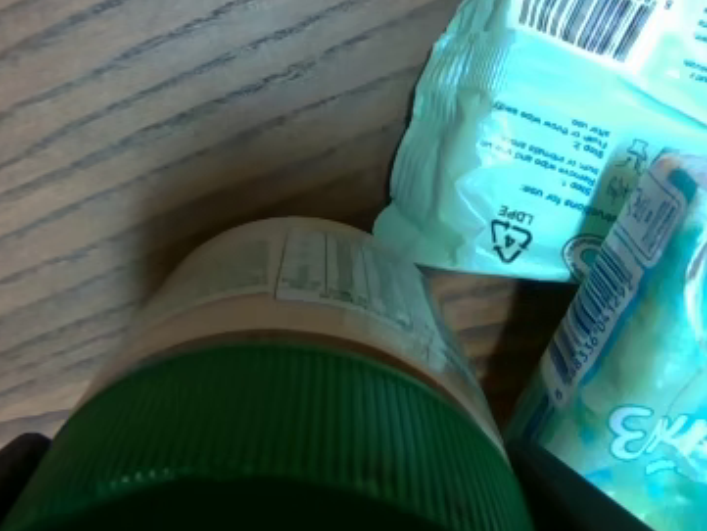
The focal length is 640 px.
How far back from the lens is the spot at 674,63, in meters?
0.127 meters
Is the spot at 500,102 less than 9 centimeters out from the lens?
nope
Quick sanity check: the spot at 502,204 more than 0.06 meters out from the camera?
yep
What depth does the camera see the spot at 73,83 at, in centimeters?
13.7 centimeters
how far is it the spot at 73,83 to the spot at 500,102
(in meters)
0.093 meters
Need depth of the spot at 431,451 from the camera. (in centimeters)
6.8 centimeters
